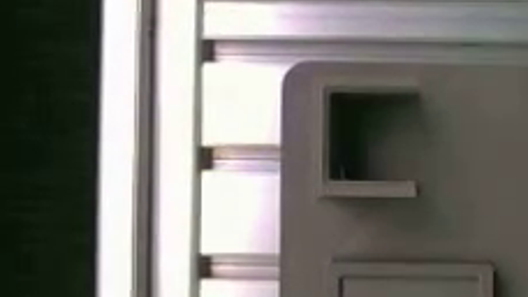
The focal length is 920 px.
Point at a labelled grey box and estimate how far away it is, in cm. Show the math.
Pixel: (369, 286)
Edge pixels: (334, 288), (494, 291)
Size in the image = √((494 − 334)² + (291 − 288)²) = 160 px
Real size ≈ 5.6 cm
Depth = focal length × real size / size in the image = 920 × 5.6 / 160 = 32.2 cm
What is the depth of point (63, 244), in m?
1.201
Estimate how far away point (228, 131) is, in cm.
34.1
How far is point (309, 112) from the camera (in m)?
0.336
